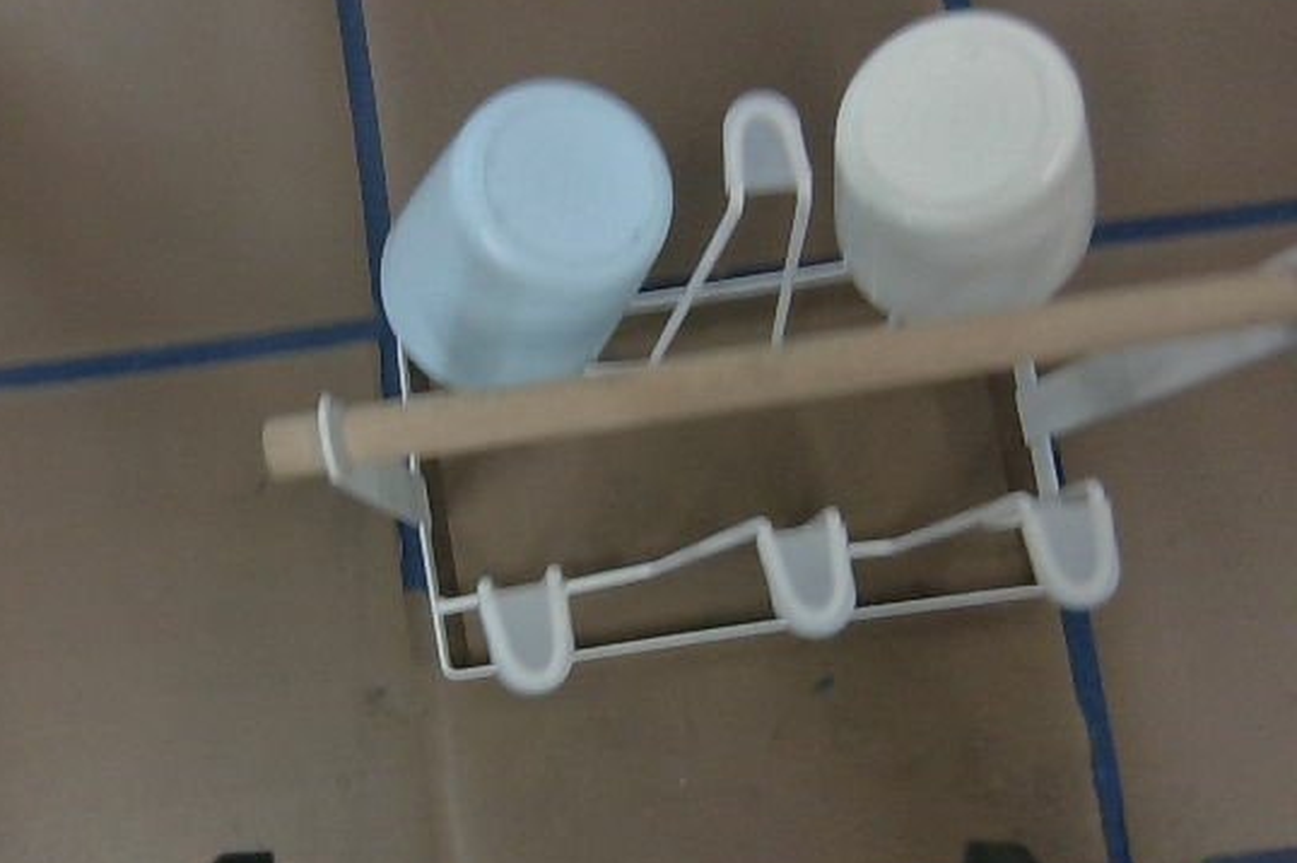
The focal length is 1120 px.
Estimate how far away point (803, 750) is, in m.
0.41
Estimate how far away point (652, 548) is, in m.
0.42
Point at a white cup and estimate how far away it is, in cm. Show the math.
Location: (529, 239)
Endpoints: (425, 178), (628, 299)
Span in the image = √((628 − 425)² + (299 − 178)²) = 236 px
Actual span ≈ 6.1 cm
Distance from the camera = focal length × actual span ÷ span in the image = 1120 × 6.1 ÷ 236 = 28.9 cm
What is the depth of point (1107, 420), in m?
0.42
